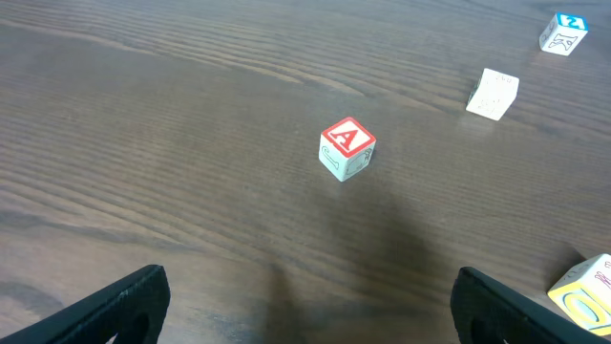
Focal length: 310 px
What's the z-distance of the white block seen at column 560, row 37 from the camera? Tell me briefly.
Maybe 0.333 m.

What left-right shift would put the TCP in line with the white block seen at column 560, row 37? Tell me briefly.
Something like 0.274 m right.

